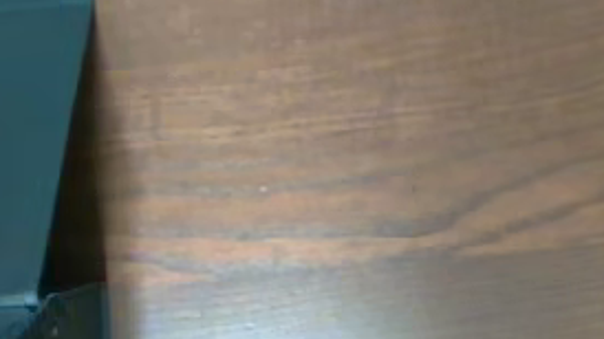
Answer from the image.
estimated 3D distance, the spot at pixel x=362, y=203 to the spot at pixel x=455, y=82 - 0.09 metres.
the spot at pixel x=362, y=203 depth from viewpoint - 0.42 metres.
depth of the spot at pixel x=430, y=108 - 0.42 metres.
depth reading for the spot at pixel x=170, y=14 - 0.44 metres.
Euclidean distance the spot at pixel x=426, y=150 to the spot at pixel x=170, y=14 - 0.17 metres.
